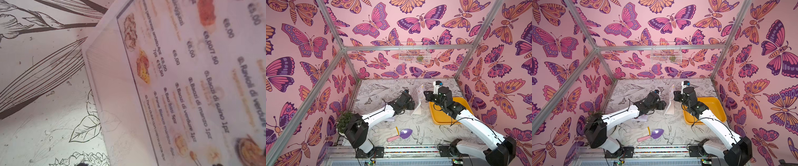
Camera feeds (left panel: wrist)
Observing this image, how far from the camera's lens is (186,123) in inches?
4.43

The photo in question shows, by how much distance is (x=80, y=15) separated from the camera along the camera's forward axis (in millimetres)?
254

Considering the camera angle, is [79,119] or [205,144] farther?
[79,119]

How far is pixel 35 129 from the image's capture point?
215mm

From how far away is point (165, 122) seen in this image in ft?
0.426

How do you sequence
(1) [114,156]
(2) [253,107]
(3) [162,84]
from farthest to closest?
1. (1) [114,156]
2. (3) [162,84]
3. (2) [253,107]

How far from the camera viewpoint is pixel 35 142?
0.699ft

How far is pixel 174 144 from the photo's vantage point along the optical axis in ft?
0.412

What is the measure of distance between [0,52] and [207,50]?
0.229m

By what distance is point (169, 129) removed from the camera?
12.7cm

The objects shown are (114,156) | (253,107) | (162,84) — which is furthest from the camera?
(114,156)

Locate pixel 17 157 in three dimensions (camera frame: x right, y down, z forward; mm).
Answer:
(-120, 73, 207)

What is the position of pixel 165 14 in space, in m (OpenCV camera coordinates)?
(0.021, -0.042, 0.111)

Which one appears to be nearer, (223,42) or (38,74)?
(223,42)

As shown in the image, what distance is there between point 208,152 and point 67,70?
0.191m

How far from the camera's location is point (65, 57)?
0.781 ft

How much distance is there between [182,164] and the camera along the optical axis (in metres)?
0.122

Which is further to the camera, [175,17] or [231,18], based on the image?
[175,17]

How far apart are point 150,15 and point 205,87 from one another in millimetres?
62

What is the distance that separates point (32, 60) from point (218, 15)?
0.710 ft

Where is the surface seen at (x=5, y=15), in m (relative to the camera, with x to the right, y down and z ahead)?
(-0.152, -0.077, 0.229)

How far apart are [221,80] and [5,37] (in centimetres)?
24.2
